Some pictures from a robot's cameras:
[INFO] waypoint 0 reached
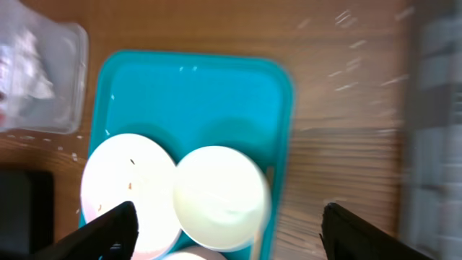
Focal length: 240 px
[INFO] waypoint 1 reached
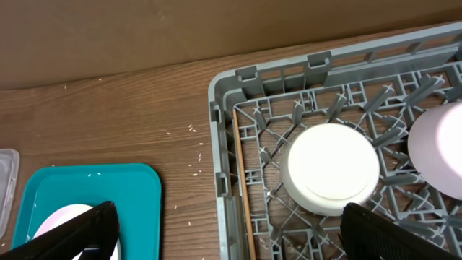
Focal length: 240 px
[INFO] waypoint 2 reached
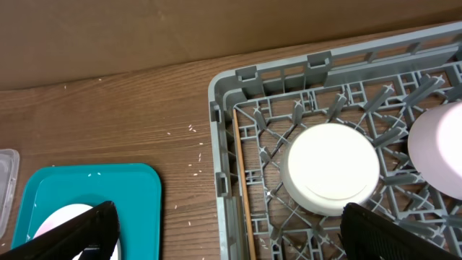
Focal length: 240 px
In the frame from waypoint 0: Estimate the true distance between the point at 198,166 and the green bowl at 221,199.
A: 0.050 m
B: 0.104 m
A: 0.050 m
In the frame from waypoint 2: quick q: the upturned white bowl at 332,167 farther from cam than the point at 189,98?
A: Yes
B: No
B: No
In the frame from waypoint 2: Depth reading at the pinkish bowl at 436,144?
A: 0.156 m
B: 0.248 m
B: 0.248 m
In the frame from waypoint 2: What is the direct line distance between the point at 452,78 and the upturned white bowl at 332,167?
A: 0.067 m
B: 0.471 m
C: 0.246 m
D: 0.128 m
C: 0.246 m
